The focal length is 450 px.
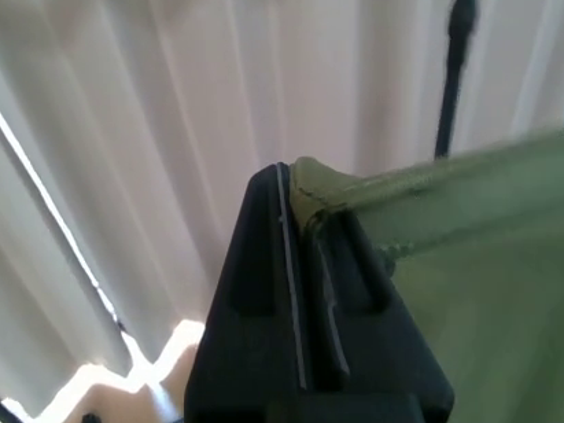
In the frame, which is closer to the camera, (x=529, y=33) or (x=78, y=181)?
(x=78, y=181)

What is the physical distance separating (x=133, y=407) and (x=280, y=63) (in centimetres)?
83.9

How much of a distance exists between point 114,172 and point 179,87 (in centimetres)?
19.7

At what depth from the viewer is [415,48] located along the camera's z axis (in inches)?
35.75

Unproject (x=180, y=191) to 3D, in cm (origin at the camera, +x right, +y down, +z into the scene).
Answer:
(-19.9, -4.0, 85.2)

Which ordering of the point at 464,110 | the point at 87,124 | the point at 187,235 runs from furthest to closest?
1. the point at 464,110
2. the point at 187,235
3. the point at 87,124

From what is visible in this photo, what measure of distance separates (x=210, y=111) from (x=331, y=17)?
10.72 inches

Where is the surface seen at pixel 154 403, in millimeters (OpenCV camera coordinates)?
(-303, 450, 1043)

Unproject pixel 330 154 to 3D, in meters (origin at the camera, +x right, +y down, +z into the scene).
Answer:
(0.101, -0.126, 0.974)

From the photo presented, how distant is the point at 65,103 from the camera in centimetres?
68.9

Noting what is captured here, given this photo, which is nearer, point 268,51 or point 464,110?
point 268,51

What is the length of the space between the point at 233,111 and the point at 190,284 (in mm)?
431

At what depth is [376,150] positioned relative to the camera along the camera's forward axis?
1017mm

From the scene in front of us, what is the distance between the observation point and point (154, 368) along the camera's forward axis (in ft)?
3.585

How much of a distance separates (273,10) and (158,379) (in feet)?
2.870

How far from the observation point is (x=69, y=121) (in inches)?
27.83

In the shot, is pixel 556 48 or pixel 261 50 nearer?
pixel 261 50

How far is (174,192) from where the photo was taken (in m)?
0.837

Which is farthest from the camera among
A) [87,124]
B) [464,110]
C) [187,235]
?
[464,110]

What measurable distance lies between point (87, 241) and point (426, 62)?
0.778 metres

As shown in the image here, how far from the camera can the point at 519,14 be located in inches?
39.71

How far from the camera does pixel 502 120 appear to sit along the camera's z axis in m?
1.195

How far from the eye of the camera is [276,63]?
0.810m
